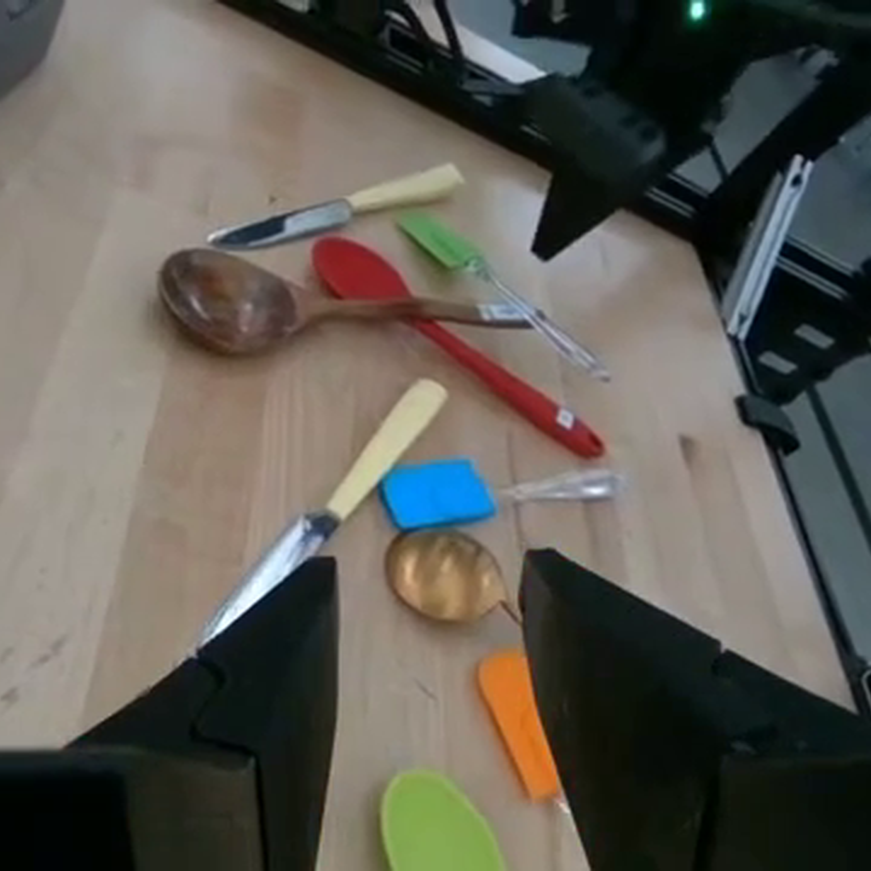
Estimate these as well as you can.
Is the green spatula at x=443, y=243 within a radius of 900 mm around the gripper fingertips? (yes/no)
yes

